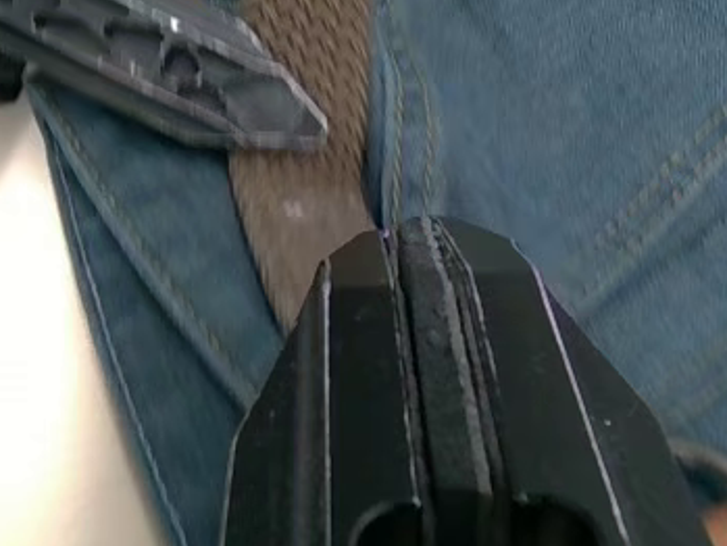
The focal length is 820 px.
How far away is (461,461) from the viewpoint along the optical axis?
0.196ft

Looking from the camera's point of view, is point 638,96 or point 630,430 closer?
point 630,430

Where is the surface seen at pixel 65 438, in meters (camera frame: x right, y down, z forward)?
(-0.063, 0.034, 0.176)

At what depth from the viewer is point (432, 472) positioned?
59 millimetres

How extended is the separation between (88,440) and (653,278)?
4.87 inches

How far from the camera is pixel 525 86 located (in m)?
0.20

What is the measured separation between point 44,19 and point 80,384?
0.08m

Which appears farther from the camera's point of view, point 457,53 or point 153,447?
point 457,53

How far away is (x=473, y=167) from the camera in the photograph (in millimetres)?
187

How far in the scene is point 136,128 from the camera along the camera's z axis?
0.598 ft

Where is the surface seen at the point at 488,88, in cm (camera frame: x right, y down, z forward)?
(3.2, -4.7, 20.4)

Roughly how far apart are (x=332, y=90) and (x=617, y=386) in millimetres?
111

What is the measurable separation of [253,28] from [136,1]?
0.077 feet

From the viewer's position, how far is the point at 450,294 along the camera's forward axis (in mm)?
73

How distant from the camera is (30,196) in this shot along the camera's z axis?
8.25 inches

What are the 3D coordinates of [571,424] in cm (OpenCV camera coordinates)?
(1.6, 1.1, 6.3)

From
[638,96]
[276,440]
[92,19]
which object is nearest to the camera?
[276,440]

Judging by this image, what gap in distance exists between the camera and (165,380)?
0.17 metres

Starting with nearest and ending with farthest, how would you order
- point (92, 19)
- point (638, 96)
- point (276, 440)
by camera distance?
point (276, 440), point (92, 19), point (638, 96)

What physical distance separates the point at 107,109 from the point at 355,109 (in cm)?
6.0

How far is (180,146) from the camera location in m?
0.18

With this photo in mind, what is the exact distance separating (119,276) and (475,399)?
0.13 m
